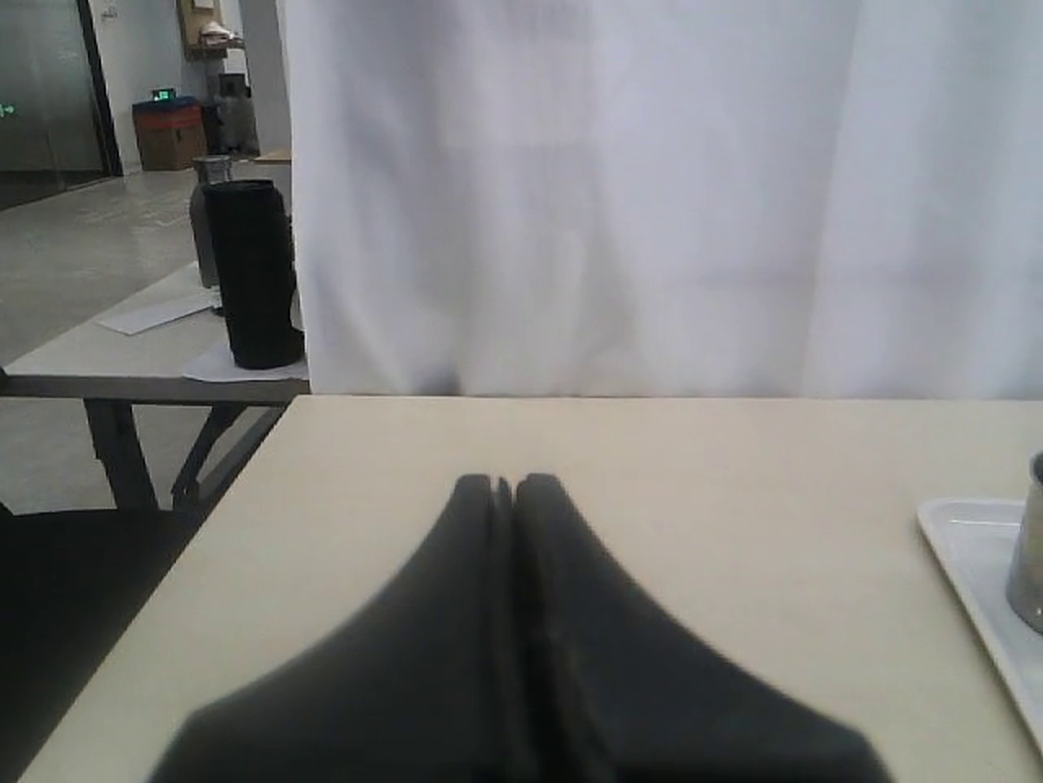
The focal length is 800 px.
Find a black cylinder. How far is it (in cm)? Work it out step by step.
Position in the image: (245, 207)
Edges: (241, 182), (273, 366)
Size in pixels = √((273 − 241)² + (366 − 182)²) = 187 px
Actual size ≈ 17.8 cm
Depth = focal length × actual size / size in pixels = 800 × 17.8 / 187 = 76.1 cm
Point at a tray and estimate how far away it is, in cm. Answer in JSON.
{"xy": [972, 534], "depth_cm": 49.4}
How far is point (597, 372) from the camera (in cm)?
67.7
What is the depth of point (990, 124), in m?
0.579
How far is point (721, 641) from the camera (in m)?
0.415
